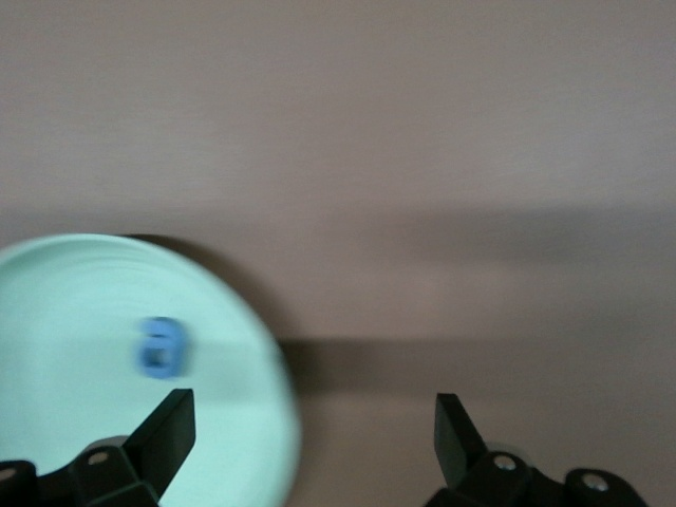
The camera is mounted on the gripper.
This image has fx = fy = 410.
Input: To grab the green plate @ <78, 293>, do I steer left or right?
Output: Left.
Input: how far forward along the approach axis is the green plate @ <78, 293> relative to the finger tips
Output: Around 6.4 cm.
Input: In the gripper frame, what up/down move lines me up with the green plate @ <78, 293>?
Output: 3.7 cm up.
